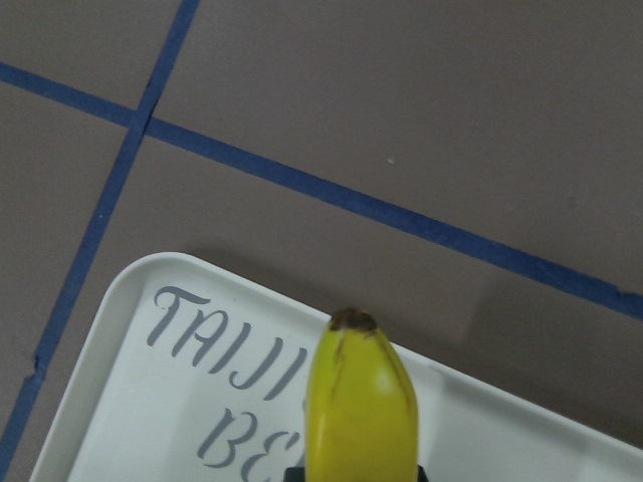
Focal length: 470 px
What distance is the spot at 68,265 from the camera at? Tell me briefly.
Around 23.7 cm.
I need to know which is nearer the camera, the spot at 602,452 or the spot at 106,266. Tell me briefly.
the spot at 602,452
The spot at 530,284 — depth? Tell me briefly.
19.9 cm.
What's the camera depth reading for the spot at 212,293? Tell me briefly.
The depth is 22.0 cm.
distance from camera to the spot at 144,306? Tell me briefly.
Roughly 22.5 cm.
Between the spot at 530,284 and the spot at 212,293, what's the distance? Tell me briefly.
Just about 14.2 cm.
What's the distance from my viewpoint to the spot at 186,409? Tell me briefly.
21.6 cm or so.
